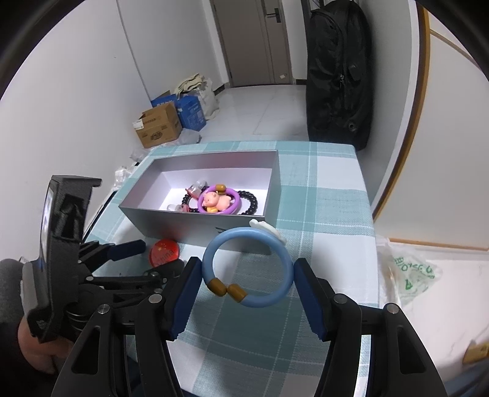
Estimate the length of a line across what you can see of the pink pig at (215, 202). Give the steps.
Real size ≈ 3.2 cm
Opposite edges: (203, 200), (229, 205)
Size in pixels = sqrt((229 - 203)^2 + (205 - 200)^2) = 26 px
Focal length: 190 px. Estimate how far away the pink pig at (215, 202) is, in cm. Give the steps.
Distance = focal length * real size / size in pixels = 190 * 3.2 / 26 = 23.4 cm
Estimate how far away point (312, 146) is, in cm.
30.2
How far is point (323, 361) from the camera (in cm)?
11.2
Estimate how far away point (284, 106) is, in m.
1.47
